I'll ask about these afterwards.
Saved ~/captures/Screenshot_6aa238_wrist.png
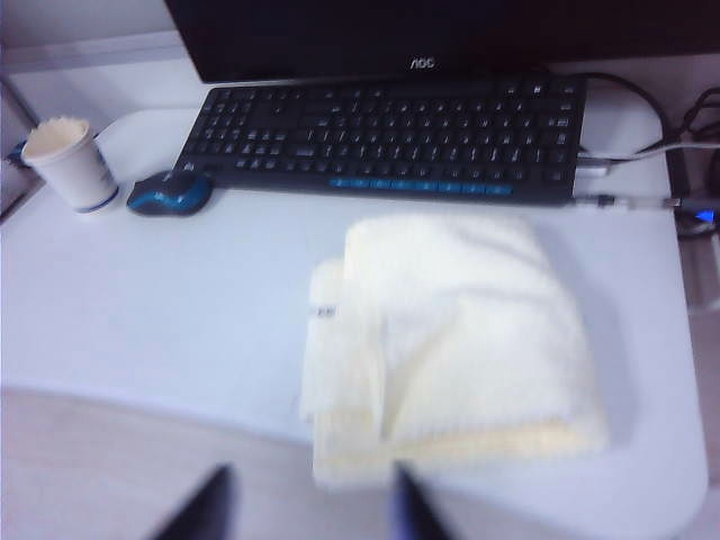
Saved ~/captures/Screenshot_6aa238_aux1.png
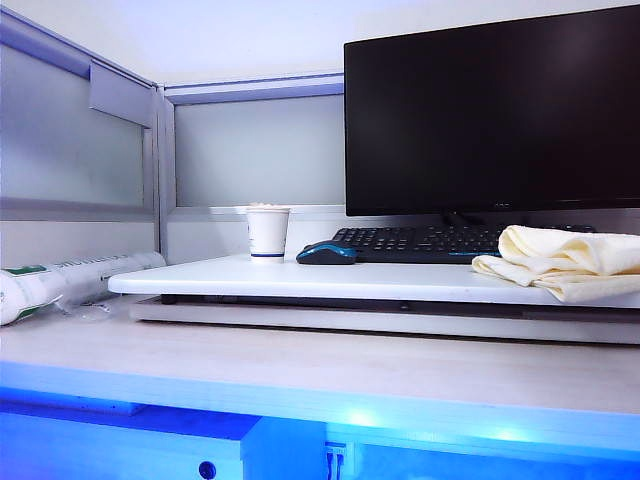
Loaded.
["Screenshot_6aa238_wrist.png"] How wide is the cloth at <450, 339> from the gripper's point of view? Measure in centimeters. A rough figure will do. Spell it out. nineteen centimetres
